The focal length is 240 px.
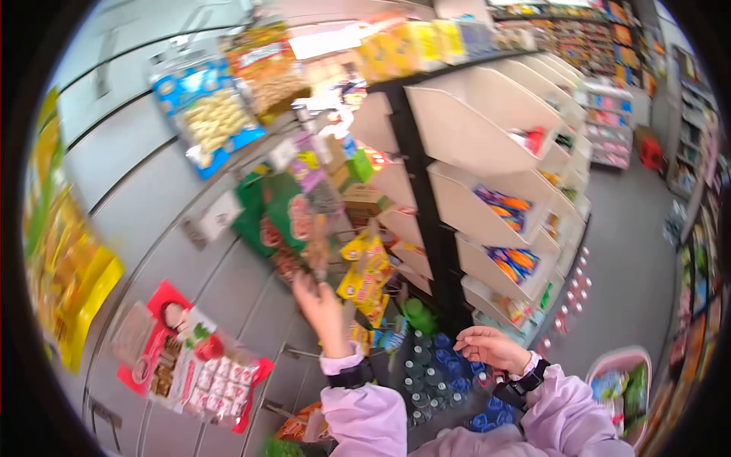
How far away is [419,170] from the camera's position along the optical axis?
0.55 m

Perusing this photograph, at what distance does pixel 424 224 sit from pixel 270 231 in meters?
0.45

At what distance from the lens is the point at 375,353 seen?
12.89 inches

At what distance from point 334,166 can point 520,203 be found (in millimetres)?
1211

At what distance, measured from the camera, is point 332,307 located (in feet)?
1.06

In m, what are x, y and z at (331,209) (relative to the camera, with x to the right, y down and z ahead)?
(-0.126, -0.038, 0.608)

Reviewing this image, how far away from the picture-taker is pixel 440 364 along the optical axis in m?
1.03

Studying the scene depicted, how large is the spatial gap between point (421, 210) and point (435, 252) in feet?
0.61

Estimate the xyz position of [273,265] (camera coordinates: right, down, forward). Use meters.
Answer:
(-0.199, 0.078, 0.403)

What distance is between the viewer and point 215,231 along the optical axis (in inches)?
8.19

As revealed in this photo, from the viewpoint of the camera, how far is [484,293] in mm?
731

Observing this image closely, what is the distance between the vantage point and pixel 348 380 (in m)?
0.28

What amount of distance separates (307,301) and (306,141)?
1.302ft

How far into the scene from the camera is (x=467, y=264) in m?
0.67

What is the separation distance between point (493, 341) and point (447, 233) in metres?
0.35

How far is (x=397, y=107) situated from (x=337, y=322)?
45.0 centimetres

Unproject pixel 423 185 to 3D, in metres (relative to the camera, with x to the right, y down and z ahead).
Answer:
(0.107, -0.095, 0.567)

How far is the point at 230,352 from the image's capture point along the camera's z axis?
0.26 metres
